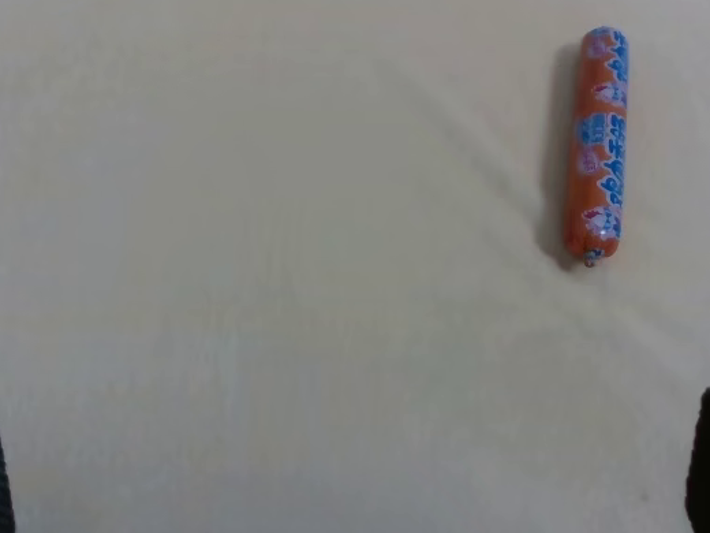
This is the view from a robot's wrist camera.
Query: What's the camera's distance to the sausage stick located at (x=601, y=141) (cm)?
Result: about 43.6 cm
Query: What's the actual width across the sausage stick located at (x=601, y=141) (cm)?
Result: about 2.7 cm
